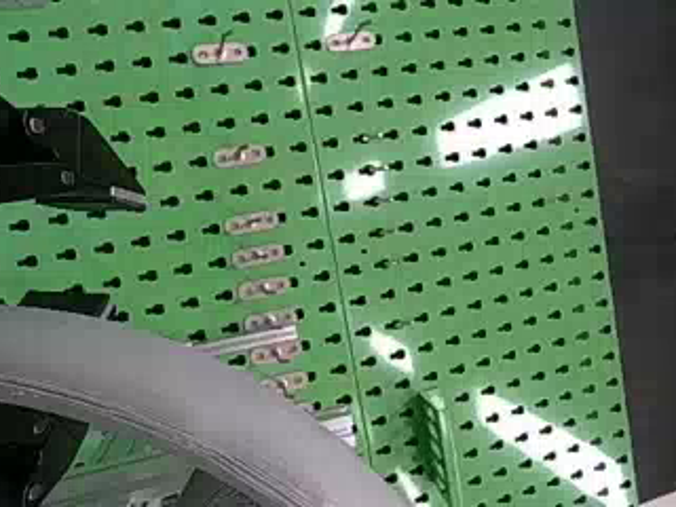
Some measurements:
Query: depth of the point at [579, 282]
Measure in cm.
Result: 82.4 centimeters
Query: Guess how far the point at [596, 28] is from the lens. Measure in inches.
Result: 42.2 inches
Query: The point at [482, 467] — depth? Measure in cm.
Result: 77.5 centimeters
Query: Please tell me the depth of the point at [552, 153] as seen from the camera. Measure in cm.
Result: 80.7 centimeters
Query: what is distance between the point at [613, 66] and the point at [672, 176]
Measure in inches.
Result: 12.2 inches
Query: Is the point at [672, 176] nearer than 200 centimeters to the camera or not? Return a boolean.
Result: True
